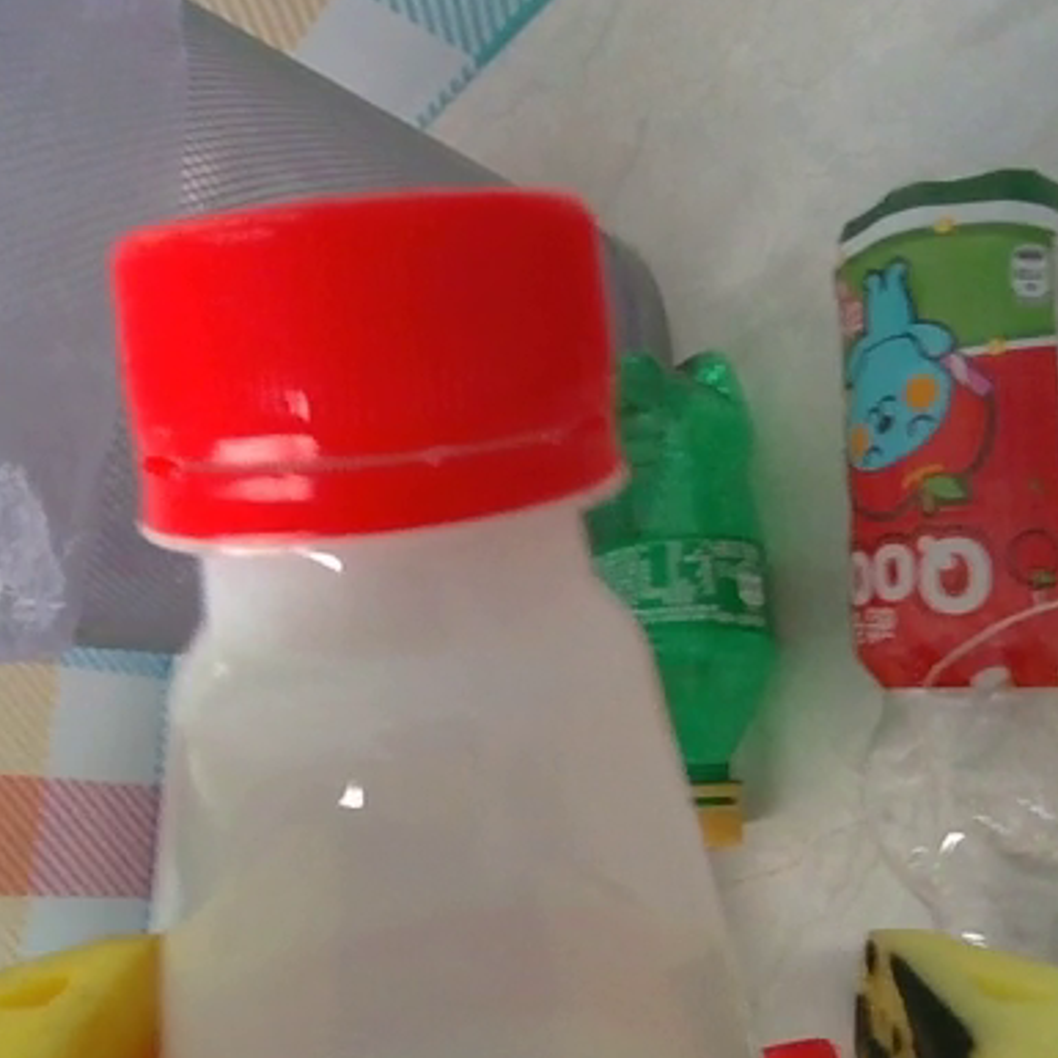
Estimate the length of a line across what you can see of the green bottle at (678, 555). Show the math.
Actual span ≈ 15.5 cm
Endpoints: (658, 363), (708, 842)
Span in the image = √((708 − 658)² + (842 − 363)²) = 482 px
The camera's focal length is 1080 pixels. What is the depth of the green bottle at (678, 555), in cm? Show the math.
Depth = focal length × actual span ÷ span in the image = 1080 × 15.5 ÷ 482 = 34.7 cm
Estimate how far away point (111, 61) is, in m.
0.292
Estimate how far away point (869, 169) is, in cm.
36.4
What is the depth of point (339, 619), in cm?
7.6
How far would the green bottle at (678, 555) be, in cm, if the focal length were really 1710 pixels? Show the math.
Depth = focal length × actual span ÷ span in the image = 1710 × 15.5 ÷ 482 = 55.0 cm
